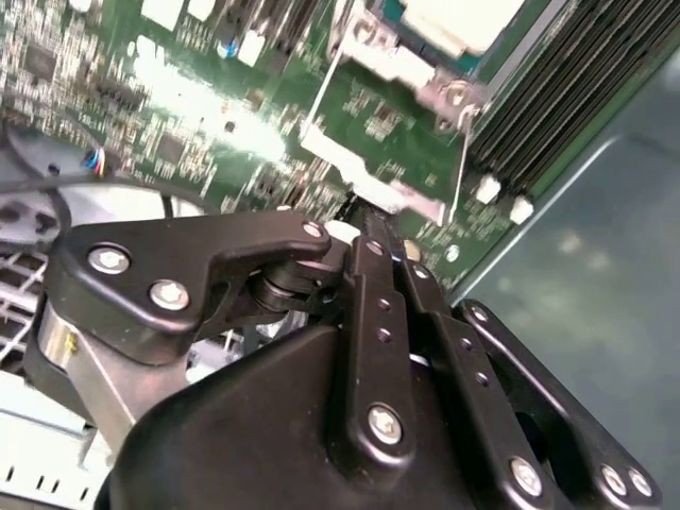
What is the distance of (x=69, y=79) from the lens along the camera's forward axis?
0.17 metres

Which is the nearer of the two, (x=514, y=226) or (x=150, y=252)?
(x=150, y=252)

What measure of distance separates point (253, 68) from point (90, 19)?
0.07 m

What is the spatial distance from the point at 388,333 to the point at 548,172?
0.15 meters

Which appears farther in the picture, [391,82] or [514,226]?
[514,226]

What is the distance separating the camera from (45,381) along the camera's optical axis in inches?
3.21

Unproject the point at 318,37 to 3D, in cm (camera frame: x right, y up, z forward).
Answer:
(-0.8, 8.6, 16.8)

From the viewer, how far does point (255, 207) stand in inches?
8.20

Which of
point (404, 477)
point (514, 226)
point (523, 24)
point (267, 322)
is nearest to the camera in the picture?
point (404, 477)

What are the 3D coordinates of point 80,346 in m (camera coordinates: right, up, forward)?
(-0.044, -0.016, 0.071)

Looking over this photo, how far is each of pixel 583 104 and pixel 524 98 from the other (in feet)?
0.09

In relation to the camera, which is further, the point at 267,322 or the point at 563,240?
the point at 563,240

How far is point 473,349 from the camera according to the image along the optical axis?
97mm

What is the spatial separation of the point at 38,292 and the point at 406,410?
7.89 inches

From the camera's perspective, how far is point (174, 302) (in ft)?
0.23

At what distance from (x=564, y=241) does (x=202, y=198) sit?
164 mm

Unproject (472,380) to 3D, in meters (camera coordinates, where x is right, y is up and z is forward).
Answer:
(0.027, -0.026, 0.085)

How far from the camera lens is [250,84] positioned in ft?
0.58

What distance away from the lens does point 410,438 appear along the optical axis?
65mm

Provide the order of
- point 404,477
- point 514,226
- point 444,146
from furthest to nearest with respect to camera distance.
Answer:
point 514,226, point 444,146, point 404,477

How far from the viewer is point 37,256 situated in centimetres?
21.2

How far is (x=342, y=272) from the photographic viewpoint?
0.386 feet

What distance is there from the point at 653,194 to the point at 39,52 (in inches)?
9.72
